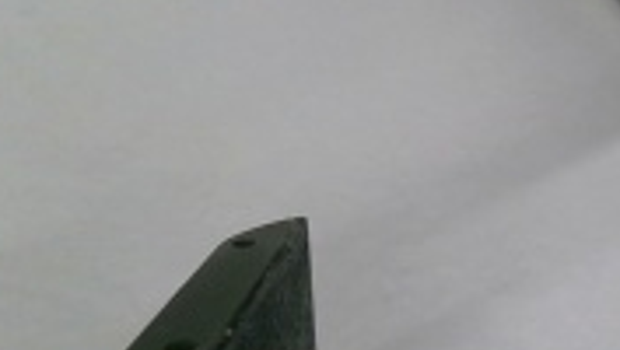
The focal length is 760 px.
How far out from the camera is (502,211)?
6.21 inches

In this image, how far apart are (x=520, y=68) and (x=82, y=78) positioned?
0.093m

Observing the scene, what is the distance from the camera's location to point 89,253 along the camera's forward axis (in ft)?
0.511

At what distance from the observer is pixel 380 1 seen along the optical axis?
177 mm

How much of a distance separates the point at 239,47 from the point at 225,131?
0.066ft

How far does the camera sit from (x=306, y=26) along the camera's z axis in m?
0.175

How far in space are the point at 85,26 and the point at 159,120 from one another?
27mm

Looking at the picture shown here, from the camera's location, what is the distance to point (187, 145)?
0.164 m

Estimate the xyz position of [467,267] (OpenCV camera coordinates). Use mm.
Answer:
(33, 19, 153)

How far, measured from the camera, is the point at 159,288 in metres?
0.152

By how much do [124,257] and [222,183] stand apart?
0.024 m

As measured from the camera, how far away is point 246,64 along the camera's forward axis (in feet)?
0.562

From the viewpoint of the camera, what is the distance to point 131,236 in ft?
0.515

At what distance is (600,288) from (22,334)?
0.113 metres

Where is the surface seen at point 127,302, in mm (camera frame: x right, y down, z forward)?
(-34, 25, 152)

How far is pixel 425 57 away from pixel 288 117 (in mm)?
33

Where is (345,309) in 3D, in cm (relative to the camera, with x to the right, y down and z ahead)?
(0.7, 2.7, 15.0)

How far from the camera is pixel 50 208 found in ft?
0.524
